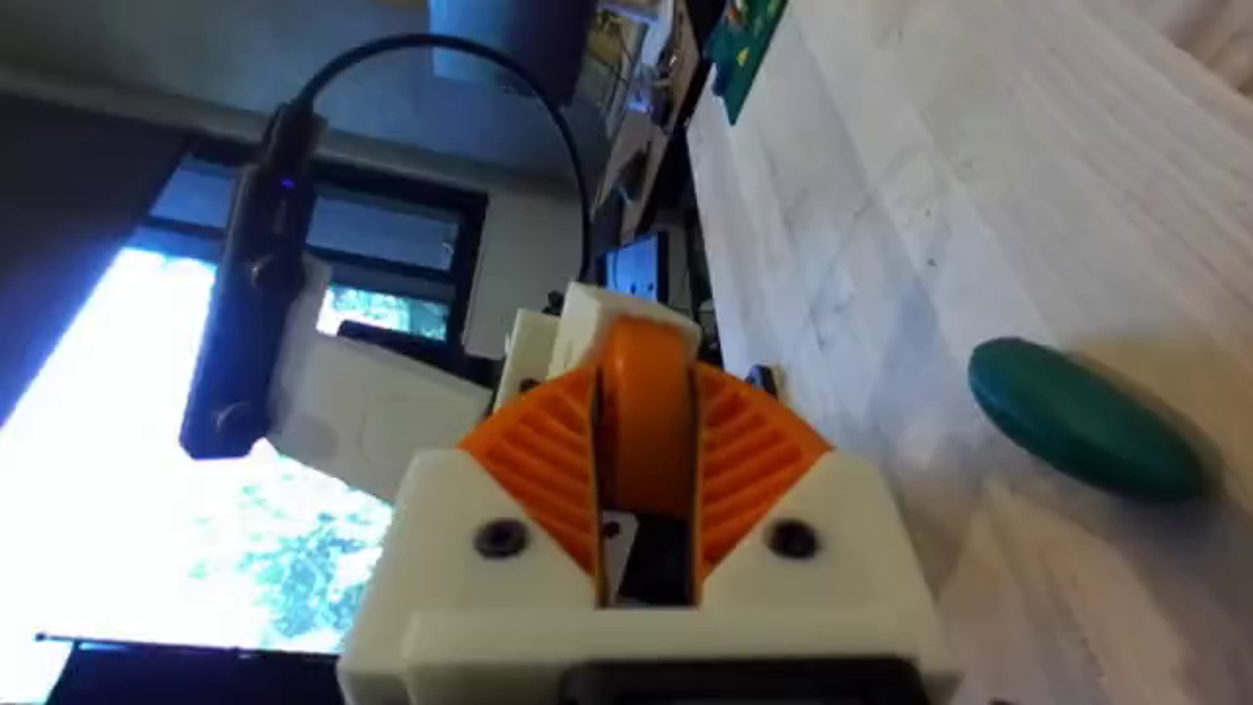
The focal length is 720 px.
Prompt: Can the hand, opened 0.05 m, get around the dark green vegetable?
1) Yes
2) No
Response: 1)

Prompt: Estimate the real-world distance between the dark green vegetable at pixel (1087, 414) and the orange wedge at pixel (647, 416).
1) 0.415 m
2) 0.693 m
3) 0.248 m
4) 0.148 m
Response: 4)

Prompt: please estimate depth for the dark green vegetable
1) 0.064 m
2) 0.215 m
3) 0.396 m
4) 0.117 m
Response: 2)

